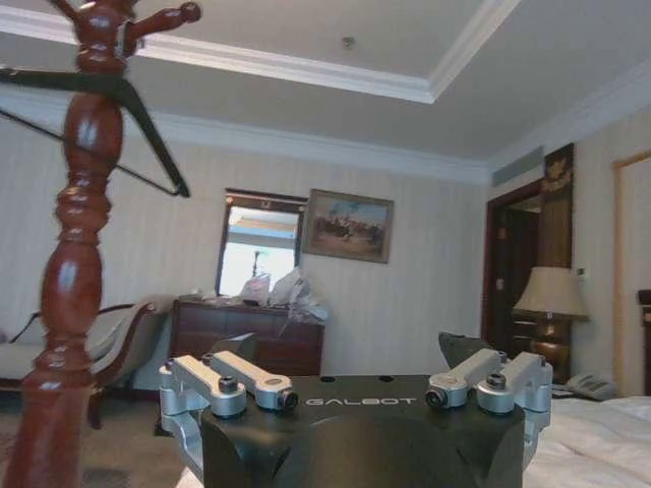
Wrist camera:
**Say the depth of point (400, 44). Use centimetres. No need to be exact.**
252 cm

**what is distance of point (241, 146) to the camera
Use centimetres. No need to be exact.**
370 cm

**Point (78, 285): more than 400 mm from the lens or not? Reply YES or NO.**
YES

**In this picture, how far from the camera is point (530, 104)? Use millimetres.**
2850 mm

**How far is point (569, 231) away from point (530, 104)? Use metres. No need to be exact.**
0.95 m

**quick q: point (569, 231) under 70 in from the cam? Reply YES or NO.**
NO

